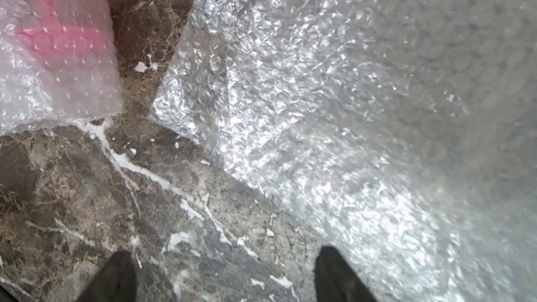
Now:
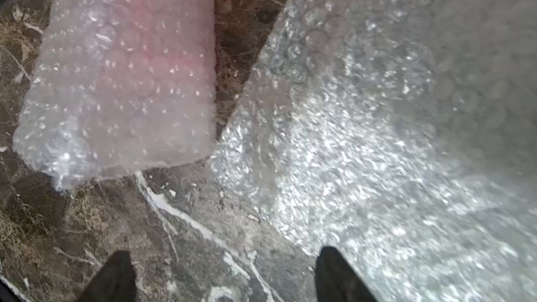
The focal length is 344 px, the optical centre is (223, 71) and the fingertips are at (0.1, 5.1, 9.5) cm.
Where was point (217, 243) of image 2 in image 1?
[174, 191]
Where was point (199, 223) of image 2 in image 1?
[157, 176]
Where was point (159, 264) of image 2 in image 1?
[123, 221]
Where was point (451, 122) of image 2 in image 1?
[365, 45]
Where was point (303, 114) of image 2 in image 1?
[237, 54]
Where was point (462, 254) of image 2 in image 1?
[374, 156]
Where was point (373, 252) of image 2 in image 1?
[302, 169]
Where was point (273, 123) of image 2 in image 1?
[209, 65]
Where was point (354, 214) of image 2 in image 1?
[285, 138]
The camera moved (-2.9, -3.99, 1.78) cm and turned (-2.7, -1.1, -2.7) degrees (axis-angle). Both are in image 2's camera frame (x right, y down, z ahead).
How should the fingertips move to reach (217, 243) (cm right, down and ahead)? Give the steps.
Match in image 1: (174, 191)
Lens distortion: small
With the camera's turn undone = (174, 191) rotated by (2.7, 1.1, 2.7) degrees = (176, 171)
Disparity in y = 171 − 243 = -72 px
Pixels from centre = 171 − 71 = 100 px
Depth = (focal length × move down − pixels from centre × move ahead) / disparity = (344 × (-3.99) − 100 × 1.78) / (-72) = (-1372.56 − 178) / (-72) = -1550.56 / (-72) = 21.5 cm
Right of the camera ≈ -0.4 cm
Down from the camera ≈ 10.0 cm
From the fingertips = (right, down, depth) − fingertips = (-0.4, 10.0, 21.5) − (0.1, 5.1, 9.5) = (-0.5, 4.9, 12.0) cm
Between the fingers? no
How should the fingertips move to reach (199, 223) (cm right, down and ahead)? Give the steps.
Match in image 1: (157, 176)
Lens distortion: small
With the camera's turn undone = (157, 176) rotated by (2.7, 1.1, 2.7) degrees = (160, 155)
Disparity in y = 155 − 223 = -68 px
Pixels from centre = 155 − 71 = 84 px
Depth = (focal length × move down − pixels from centre × move ahead) / disparity = (344 × (-3.99) − 84 × 1.78) / (-68) = (-1372.56 − 149.52) / (-68) = -1522.08 / (-68) = 22.4 cm
Right of the camera ≈ -1.6 cm
Down from the camera ≈ 9.2 cm
From the fingertips = (right, down, depth) − fingertips = (-1.6, 9.2, 22.4) − (0.1, 5.1, 9.5) = (-1.7, 4.1, 12.9) cm
Between the fingers? no
